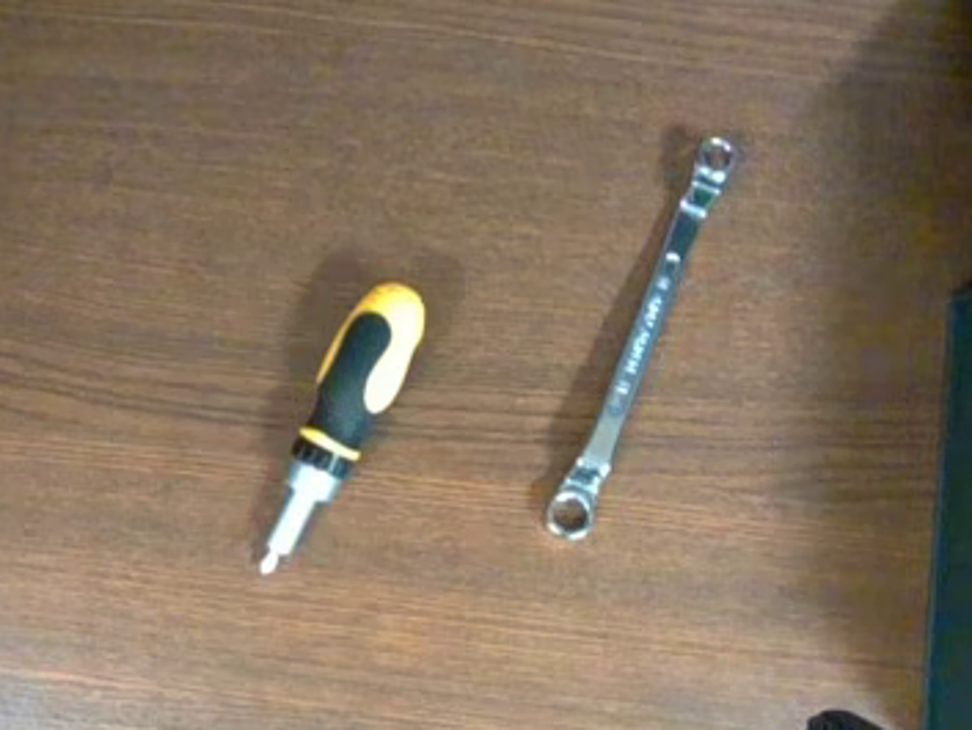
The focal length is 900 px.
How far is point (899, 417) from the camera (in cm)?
34.9
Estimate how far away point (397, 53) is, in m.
0.365
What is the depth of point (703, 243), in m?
0.356
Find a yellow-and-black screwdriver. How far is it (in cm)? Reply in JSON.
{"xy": [373, 345], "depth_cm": 32.6}
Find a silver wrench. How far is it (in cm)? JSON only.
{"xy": [576, 499], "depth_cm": 35.0}
